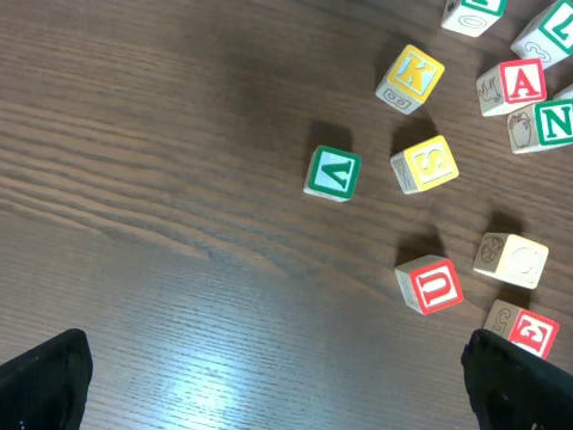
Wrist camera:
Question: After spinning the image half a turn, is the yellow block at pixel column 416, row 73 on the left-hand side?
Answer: yes

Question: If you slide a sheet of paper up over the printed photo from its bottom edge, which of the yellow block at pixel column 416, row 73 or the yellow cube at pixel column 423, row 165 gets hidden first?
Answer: the yellow cube

